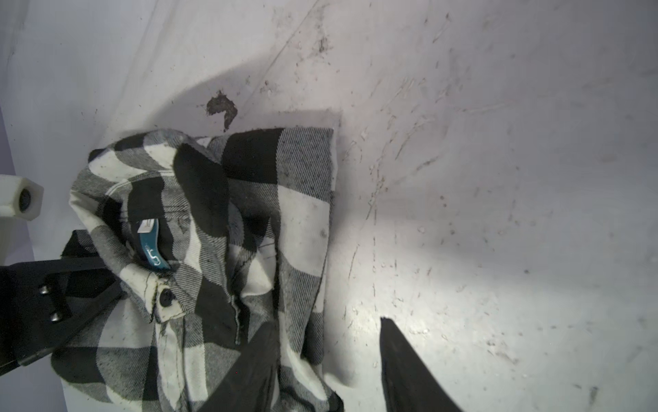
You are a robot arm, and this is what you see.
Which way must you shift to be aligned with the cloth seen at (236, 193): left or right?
Left
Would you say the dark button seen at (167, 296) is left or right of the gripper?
Left
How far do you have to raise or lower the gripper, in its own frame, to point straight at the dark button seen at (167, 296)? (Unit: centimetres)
Down: 4.3 centimeters
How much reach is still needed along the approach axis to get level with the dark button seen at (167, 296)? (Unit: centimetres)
5.7 centimeters
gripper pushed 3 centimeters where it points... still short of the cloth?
Yes
